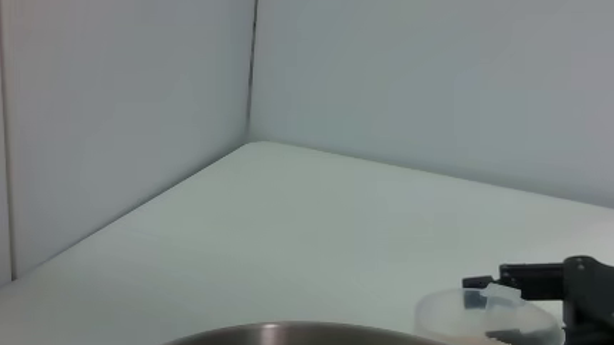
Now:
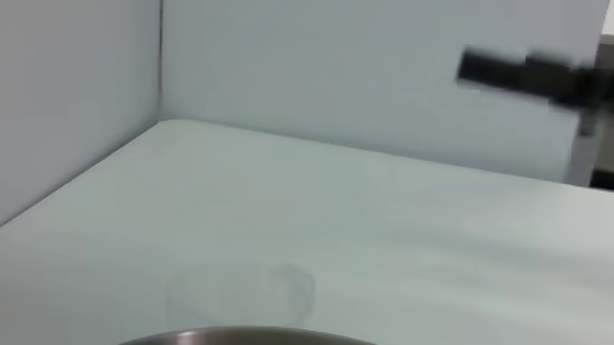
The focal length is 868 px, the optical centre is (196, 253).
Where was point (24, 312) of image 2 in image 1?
[115, 310]
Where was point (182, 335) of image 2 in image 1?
[265, 327]
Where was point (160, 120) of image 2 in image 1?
[247, 142]
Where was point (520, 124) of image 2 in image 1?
[605, 159]
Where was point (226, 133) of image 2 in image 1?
[310, 156]
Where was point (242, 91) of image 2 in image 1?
[327, 117]
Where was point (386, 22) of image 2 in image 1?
[473, 54]
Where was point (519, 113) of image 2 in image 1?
[604, 147]
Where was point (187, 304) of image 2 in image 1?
[267, 311]
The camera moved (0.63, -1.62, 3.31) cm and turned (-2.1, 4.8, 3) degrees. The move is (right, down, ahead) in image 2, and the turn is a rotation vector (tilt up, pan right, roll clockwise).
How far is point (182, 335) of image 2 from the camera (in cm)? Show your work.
Same point in image 1: (265, 327)
Lens distortion: small
Without the rotation = (265, 327) rotated by (2.1, -4.8, -3) degrees = (195, 293)
Disparity in y = 293 - 335 = -42 px
Pixels from centre = 293 - 253 = 40 px
Depth = (focal length · move down - pixels from centre · move ahead) / disparity = (868 · (-1.62) - 40 · 3.31) / (-42) = (-1406.16 - 132.4) / (-42) = -1538.56 / (-42) = 36.6 cm
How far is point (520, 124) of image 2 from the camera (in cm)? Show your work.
Same point in image 1: (605, 159)
Lens distortion: small
Without the rotation = (605, 159) rotated by (2.1, -4.8, -3) degrees = (515, 112)
Disparity in y = 112 - 124 = -12 px
Pixels from centre = 112 - 253 = -141 px
Depth = (focal length · move down - pixels from centre · move ahead) / disparity = (868 · (-1.62) - (-141) · 3.31) / (-12) = (-1406.16 - (-466.71)) / (-12) = -939.45 / (-12) = 78.3 cm
